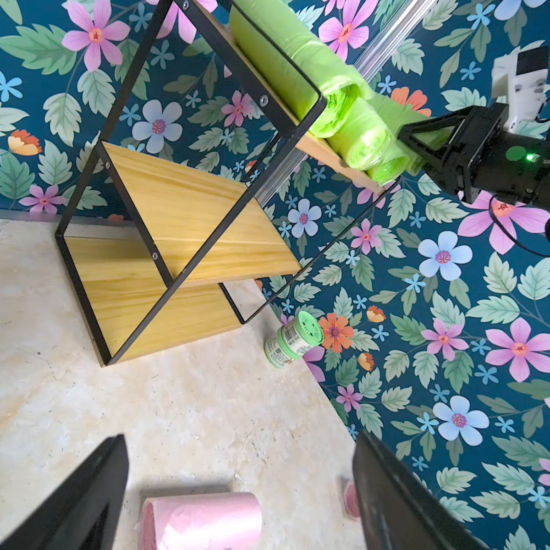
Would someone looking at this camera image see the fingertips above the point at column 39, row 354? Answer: no
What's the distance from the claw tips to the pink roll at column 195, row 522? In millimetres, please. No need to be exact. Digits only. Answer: 293
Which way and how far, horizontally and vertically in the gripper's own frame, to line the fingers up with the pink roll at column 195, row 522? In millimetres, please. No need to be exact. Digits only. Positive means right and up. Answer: -52, -265
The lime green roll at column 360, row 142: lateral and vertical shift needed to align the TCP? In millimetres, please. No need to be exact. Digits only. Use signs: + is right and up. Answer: 105, 64
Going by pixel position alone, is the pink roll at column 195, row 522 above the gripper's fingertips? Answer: no
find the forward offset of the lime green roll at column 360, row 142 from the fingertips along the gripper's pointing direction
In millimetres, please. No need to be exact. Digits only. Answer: 242
